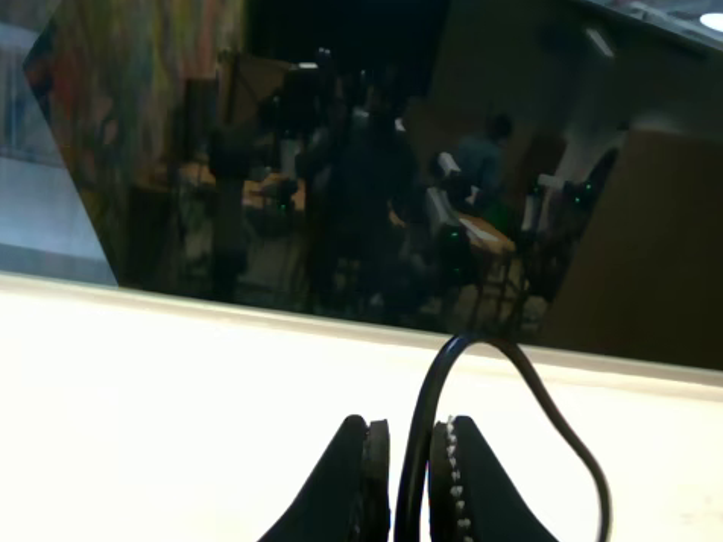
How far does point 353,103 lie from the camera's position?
1.852 ft

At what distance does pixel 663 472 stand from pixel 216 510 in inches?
26.72

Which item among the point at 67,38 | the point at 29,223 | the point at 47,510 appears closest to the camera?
the point at 67,38

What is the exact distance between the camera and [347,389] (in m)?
0.62

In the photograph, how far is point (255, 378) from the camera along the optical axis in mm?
596

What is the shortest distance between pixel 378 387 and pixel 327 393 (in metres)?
0.06

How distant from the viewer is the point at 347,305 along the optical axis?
0.65m

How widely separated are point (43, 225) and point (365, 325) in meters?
0.38

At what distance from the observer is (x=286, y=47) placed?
0.54m

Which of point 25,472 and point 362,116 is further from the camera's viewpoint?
point 25,472

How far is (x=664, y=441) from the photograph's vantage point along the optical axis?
72.0 centimetres

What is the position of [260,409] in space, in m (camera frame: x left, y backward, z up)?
(0.120, -0.612, -0.167)

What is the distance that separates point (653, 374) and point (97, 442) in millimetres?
746

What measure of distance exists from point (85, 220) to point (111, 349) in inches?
5.85

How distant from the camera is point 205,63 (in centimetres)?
53.9

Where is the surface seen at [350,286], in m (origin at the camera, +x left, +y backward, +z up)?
(0.013, -0.643, -0.020)

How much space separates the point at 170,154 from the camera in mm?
569

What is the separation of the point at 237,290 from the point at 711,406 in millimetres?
724

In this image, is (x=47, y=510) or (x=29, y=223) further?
(x=47, y=510)

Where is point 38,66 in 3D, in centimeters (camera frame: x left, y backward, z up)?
(32.2, -52.9, 20.6)

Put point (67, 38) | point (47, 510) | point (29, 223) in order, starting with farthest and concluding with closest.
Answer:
point (47, 510), point (29, 223), point (67, 38)

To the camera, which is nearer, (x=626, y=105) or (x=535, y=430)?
(x=626, y=105)

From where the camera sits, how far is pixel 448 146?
59.1 cm
